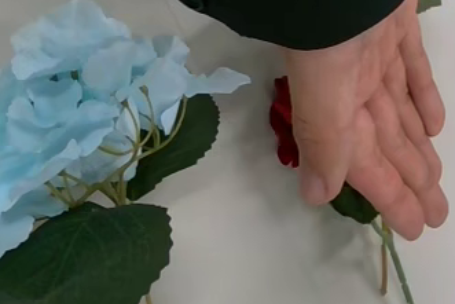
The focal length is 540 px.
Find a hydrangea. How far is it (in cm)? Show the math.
Position in the image: (79, 91)
Edges: (11, 60), (108, 179)
Apparent size = sqrt((108 - 11)**2 + (179 - 60)**2) = 154 px
Physical size ~ 7.2 cm
Depth = focal length * physical size / apparent size = 540 * 7.2 / 154 = 25.2 cm
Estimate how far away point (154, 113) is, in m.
0.279
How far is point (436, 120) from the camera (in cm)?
37.6
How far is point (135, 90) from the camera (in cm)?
26.9
